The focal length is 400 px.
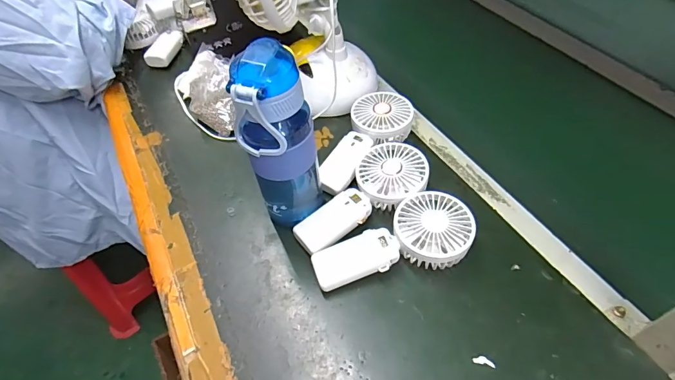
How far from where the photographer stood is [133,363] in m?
1.08

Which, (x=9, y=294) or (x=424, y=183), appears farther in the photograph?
(x=9, y=294)

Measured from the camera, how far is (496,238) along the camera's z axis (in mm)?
469

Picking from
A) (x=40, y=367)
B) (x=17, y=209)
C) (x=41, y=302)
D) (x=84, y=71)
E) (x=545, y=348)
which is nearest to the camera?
(x=545, y=348)

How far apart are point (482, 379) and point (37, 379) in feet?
4.12

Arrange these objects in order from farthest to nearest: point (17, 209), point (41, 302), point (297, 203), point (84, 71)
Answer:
point (41, 302) → point (17, 209) → point (84, 71) → point (297, 203)

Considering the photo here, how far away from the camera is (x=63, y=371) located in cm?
109.4

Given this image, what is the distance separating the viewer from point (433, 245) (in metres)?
0.42

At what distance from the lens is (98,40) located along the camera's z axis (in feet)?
2.13

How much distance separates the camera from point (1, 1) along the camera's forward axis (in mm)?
566

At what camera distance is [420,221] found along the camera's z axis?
445 millimetres

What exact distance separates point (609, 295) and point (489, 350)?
151 millimetres

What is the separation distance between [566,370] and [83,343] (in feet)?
4.07

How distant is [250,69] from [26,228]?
72.2 cm

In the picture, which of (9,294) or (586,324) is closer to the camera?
(586,324)

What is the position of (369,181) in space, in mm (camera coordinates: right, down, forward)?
(39, -11, 489)

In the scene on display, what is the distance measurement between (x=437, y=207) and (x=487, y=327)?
0.14 metres

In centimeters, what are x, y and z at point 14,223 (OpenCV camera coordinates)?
(-63.2, 6.5, 77.7)

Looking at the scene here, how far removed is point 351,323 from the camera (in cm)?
41.7

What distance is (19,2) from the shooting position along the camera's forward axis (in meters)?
0.58

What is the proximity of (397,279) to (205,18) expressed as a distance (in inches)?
21.62

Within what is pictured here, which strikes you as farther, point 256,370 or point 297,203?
point 297,203

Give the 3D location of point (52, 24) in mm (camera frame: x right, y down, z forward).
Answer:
(-432, -250, 601)
